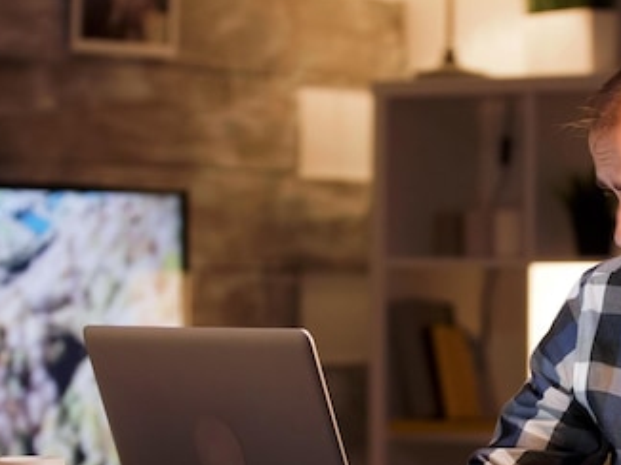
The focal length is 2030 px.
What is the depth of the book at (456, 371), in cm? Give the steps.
Opposite edges: (447, 323), (465, 420)
Real span ≈ 22.4 cm
Span in the image = √((465 - 447)² + (420 - 323)²) = 99 px
Distance from the camera = focal length · real span / span in the image = 2030 · 22.4 / 99 = 459.3 cm
